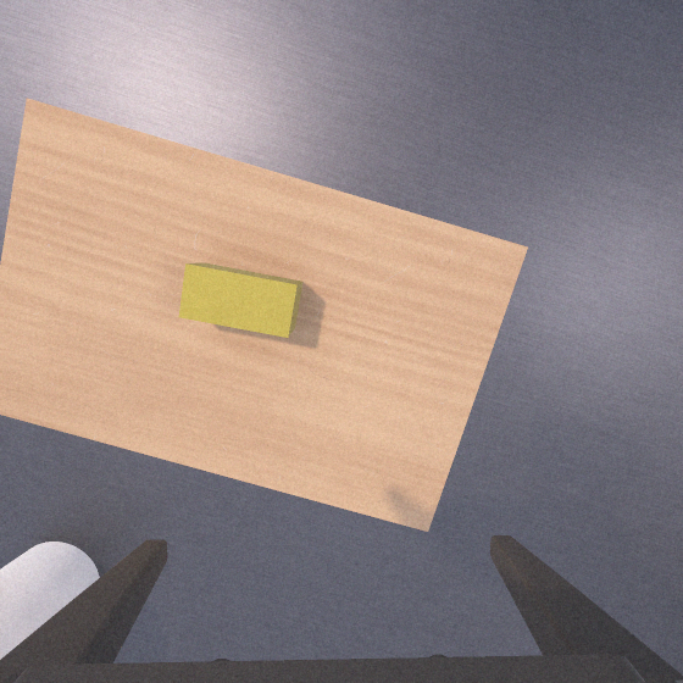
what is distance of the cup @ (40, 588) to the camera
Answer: 301 mm
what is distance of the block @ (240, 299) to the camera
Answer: 279 mm
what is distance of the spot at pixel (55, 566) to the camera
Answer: 324 mm
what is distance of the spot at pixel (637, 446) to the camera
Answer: 330 mm
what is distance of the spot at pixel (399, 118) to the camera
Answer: 295 mm
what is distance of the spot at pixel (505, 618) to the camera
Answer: 356 mm
